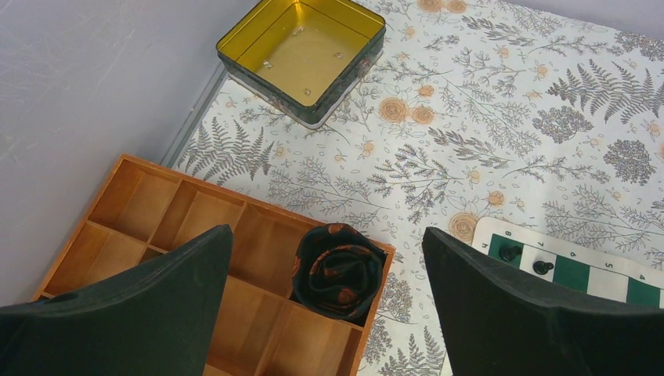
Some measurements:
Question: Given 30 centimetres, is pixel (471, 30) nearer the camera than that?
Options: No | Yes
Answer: No

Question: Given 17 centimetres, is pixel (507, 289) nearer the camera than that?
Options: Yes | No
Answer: Yes

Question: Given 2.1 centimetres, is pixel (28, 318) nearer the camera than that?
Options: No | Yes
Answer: No

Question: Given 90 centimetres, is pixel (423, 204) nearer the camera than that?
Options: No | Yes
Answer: Yes

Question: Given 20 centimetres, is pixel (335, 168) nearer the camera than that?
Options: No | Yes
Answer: No

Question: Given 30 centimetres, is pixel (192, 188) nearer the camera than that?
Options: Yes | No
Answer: No

